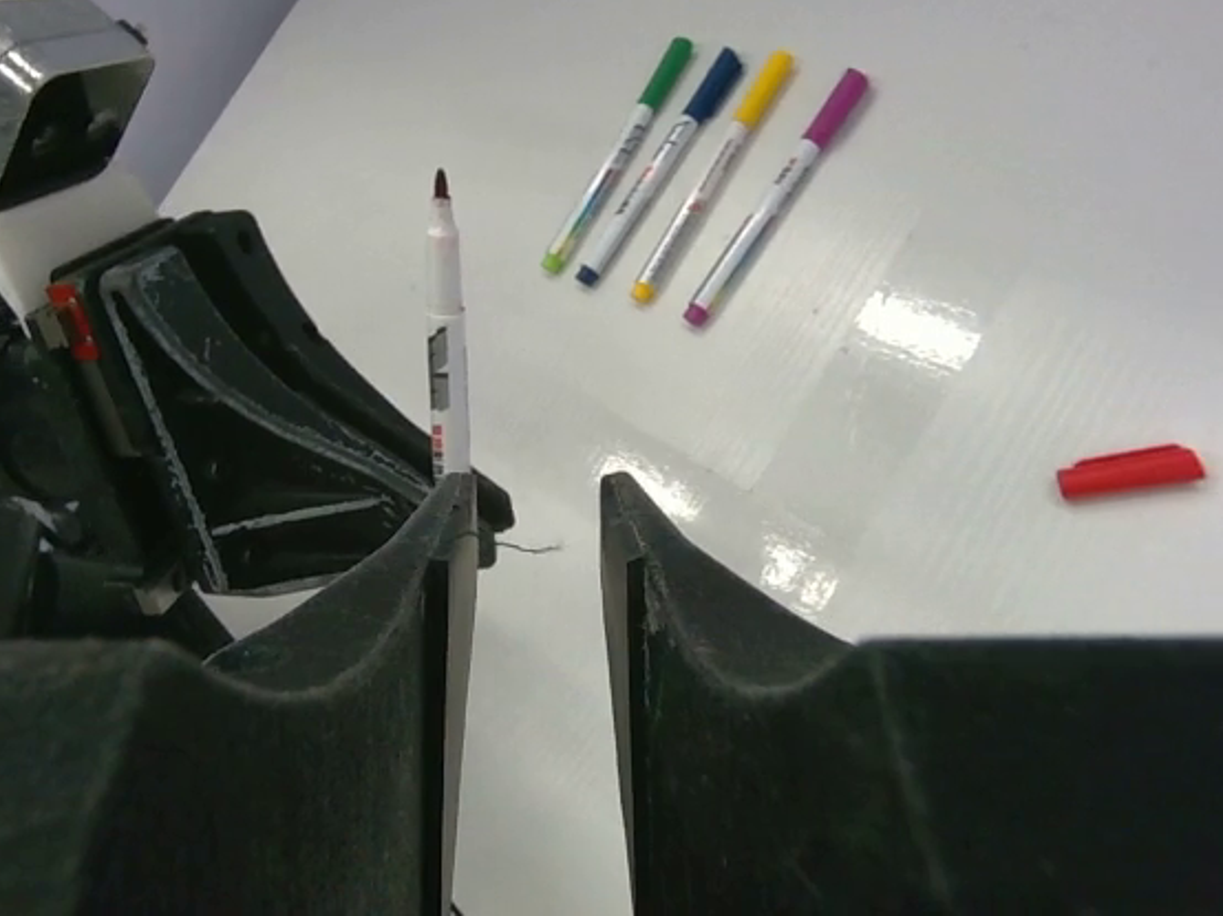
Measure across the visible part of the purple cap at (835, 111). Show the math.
Actual size ~ 3.7 cm
Edge pixels: (815, 142), (860, 74)
Size in the image = sqrt((860 - 815)**2 + (142 - 74)**2) = 82 px
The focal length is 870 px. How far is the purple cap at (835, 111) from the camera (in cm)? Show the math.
Distance from the camera = focal length * actual size / size in the image = 870 * 3.7 / 82 = 39.3 cm
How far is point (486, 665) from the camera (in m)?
0.397
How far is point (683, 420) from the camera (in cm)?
39.0
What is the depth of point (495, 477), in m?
0.430
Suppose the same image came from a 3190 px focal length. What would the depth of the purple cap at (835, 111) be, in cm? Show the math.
Distance from the camera = focal length * actual size / size in the image = 3190 * 3.7 / 82 = 143.9 cm
